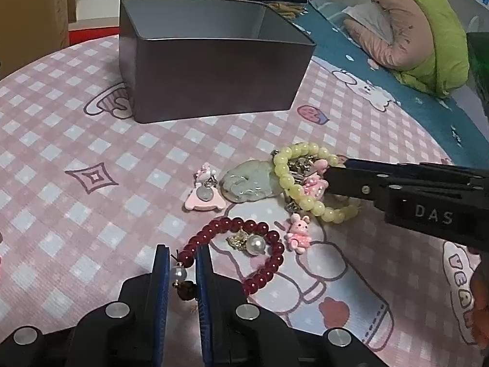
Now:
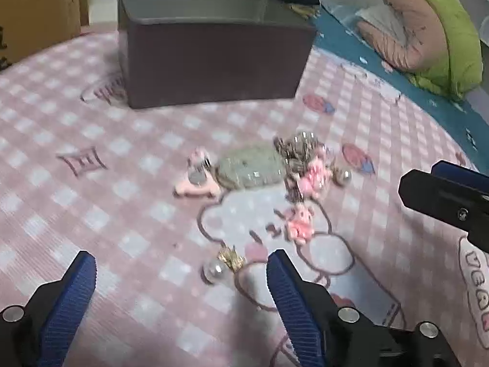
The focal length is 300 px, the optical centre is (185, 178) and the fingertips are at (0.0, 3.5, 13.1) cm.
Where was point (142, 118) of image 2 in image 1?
[147, 132]
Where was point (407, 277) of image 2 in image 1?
[395, 281]
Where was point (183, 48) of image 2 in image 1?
[189, 65]
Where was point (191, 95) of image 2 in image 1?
[195, 109]
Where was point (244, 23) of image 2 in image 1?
[245, 39]
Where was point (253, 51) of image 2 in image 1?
[254, 67]
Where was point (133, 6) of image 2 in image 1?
[138, 20]
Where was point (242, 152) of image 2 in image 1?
[243, 167]
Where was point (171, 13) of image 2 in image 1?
[175, 28]
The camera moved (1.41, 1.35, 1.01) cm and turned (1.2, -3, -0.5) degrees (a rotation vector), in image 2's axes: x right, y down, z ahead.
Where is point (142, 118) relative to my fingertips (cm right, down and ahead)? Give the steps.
Match in image 1: (147, 132)
Lens distortion: small
Without the rotation = (147, 132) rotated by (-1.2, 3, 0.5) degrees = (163, 138)
Parallax in x = 163 - 142 = 21 px
Pixels from centre = 163 - 185 = -22 px
Depth = (focal length * move right - pixels from centre * move ahead) / parallax = (300 * 1.41 - (-22) * 1.01) / 21 = (423 - (-22.22)) / 21 = 445.22 / 21 = 21.2 cm
Right of the camera = (x - centre x) * depth / focal length = (142 - 185) * 21.2 / 300 = -3.0 cm
Down from the camera = (y - centre y) * depth / focal length = (118 - 178) * 21.2 / 300 = -4.2 cm
Offset = (right, down, depth) - fingertips = (-3.0, -4.2, 21.2) - (0.0, 3.5, 13.1) = (-3.0, -7.7, 8.1) cm
Would closing now pinch that exact spot? no
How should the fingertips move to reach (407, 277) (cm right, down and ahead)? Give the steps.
Match in image 1: (395, 281)
Lens distortion: too large to triangulate
Depth by eye ≈ 14.2 cm
Right of the camera ≈ 13.9 cm
Down from the camera ≈ 6.2 cm
Offset = (right, down, depth) - fingertips = (13.9, 6.2, 14.2) - (0.0, 3.5, 13.1) = (13.9, 2.7, 1.1) cm
Would closing now pinch that exact spot? no
